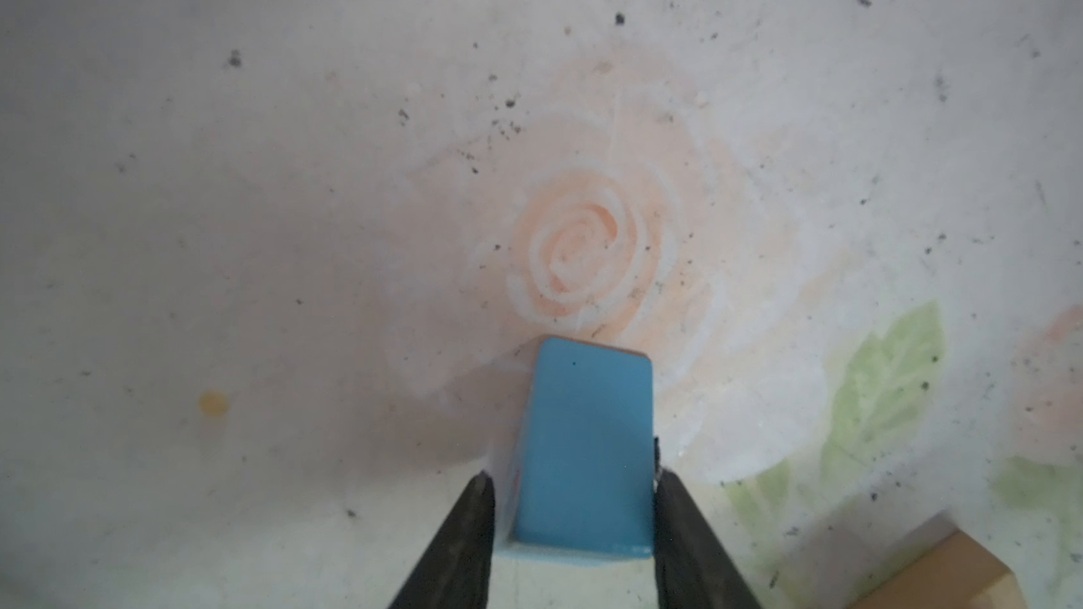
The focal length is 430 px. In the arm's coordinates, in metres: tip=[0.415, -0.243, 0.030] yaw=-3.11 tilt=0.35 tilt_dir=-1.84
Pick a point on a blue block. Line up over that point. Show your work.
Blue block: pixel (584, 460)
Spot straight below the gripper: (572, 505)
Offset right in the picture ≈ 0.002 m
Offset up in the picture ≈ 0.012 m
Picture right, in the arm's axes = (cos(yaw), sin(yaw)) = (cos(-3.11), sin(-3.11)) = (-1.000, -0.032)
Picture up, in the arm's axes = (-sin(yaw), cos(yaw)) = (0.032, -1.000)
Move = offset right × picture right + offset up × picture up = 0.002 × (-1.000, -0.032) + 0.012 × (0.032, -1.000) = (-0.002, -0.012) m
Goal = tip + move = (0.415, -0.243) + (-0.002, -0.012) = (0.413, -0.255) m
Length of the move = √((-0.002)² + (-0.012)²) = 0.012 m
Lined up before the move (within 0.02 m)? 0.012 < 0.02, so yes
